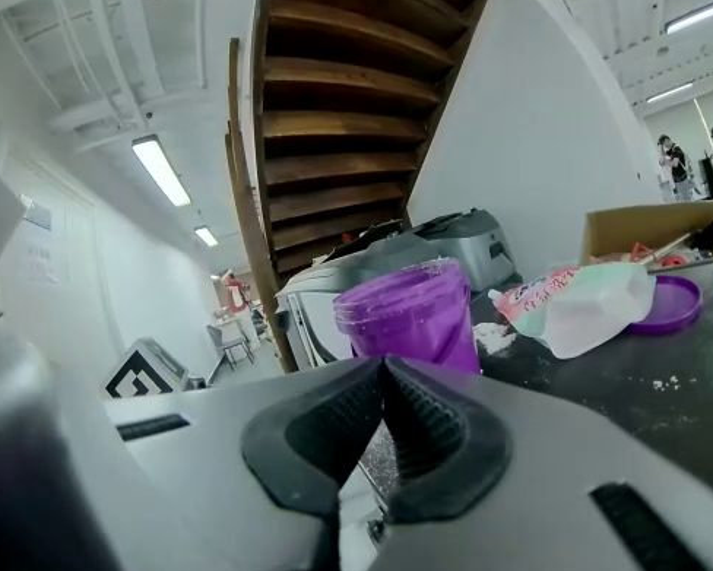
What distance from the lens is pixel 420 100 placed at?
3.535 ft

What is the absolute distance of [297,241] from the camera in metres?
1.665

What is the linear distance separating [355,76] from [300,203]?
2.867 feet

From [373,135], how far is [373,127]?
0.049 m

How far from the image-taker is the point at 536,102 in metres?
0.692

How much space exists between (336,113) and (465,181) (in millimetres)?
964

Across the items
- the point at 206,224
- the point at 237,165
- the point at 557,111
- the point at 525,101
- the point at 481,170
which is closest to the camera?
the point at 557,111

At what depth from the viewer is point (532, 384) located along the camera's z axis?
0.202 m

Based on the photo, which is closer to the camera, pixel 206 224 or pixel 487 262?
pixel 487 262

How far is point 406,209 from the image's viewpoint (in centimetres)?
188.8

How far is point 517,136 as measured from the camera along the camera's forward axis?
2.855ft

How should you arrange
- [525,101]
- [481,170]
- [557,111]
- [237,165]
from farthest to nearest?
1. [237,165]
2. [481,170]
3. [525,101]
4. [557,111]

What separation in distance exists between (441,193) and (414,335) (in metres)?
1.606

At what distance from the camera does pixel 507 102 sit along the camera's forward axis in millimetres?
814

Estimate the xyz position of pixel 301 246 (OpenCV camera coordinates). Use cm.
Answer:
(-46.4, -32.2, 182.8)

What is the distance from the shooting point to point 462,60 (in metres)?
0.862

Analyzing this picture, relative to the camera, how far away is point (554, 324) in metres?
0.206

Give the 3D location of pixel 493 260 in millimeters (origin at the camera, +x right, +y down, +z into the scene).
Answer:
(709, -114, 1007)

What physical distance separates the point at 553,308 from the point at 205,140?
2.649 meters

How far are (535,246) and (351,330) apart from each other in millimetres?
1396

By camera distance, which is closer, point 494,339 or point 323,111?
point 494,339

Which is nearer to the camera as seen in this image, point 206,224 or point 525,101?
point 525,101

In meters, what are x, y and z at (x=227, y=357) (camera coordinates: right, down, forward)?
(-2.397, 1.362, 3.886)
